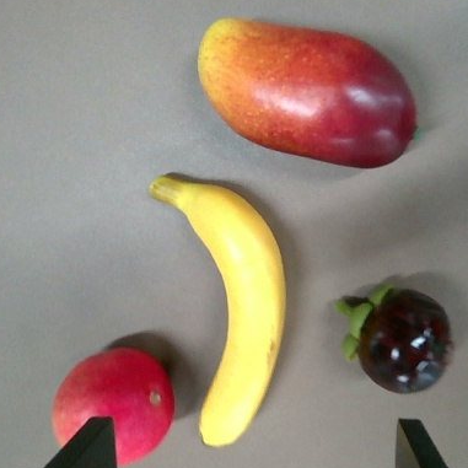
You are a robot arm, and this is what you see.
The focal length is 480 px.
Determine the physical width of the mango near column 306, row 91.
It measures about 6.1 cm.
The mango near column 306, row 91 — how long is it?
About 11.6 cm, I think.
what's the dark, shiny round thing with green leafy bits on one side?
it looks like a mangosteen.
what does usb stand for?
universal serial bus
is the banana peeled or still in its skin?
it's unpeeled, still in its skin.
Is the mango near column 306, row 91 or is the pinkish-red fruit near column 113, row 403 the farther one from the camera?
Looks like the pinkish-red fruit.
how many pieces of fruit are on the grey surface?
four
